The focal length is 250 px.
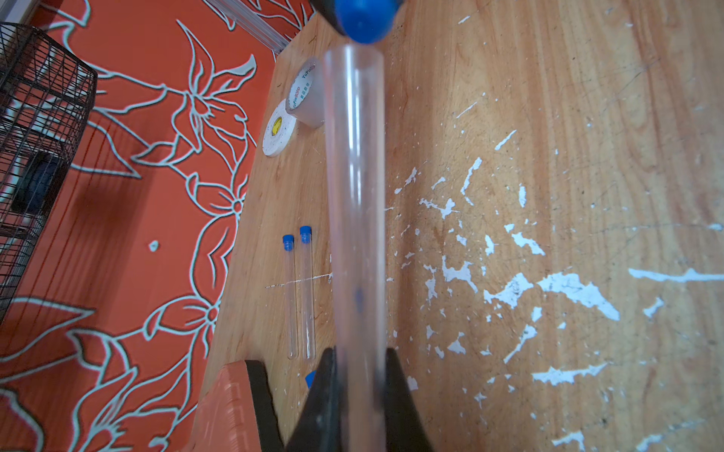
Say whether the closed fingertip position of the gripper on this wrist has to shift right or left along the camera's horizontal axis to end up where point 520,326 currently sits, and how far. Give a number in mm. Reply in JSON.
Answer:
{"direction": "right", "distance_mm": 99}

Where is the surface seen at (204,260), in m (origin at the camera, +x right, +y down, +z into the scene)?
(-0.356, 0.087, 0.556)

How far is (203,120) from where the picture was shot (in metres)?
0.586

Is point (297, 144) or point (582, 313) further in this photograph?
point (297, 144)

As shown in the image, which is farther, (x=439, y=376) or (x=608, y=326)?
(x=439, y=376)

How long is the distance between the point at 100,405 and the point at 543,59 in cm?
74.4

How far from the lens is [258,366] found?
0.350m

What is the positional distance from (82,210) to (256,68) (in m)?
0.494

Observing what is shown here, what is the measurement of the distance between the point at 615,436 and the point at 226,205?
26.47 inches

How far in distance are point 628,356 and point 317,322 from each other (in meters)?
0.265

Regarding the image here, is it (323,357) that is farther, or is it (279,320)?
(279,320)

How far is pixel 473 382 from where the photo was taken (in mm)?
175

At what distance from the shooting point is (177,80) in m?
0.556

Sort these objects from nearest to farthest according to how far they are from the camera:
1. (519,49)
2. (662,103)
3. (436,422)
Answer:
(662,103)
(436,422)
(519,49)

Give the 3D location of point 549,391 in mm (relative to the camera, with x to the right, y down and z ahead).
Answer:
(106, 94, 147)

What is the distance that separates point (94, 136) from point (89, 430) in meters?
0.462

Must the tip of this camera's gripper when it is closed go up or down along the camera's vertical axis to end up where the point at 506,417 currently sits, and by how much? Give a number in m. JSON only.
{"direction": "down", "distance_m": 0.065}

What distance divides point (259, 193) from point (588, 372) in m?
0.546

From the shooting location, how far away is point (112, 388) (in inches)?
17.13

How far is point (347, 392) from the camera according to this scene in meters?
0.073

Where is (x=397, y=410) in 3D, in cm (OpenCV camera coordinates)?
(0.7, 4.3, 6.0)

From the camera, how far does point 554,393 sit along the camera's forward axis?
0.145 metres

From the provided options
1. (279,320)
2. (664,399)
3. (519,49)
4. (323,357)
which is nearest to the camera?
(323,357)

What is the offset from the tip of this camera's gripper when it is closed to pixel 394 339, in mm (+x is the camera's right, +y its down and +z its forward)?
(25, 51, 131)

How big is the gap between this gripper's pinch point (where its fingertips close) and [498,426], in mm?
127

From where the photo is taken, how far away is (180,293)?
0.519 metres

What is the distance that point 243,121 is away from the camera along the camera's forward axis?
0.654 m
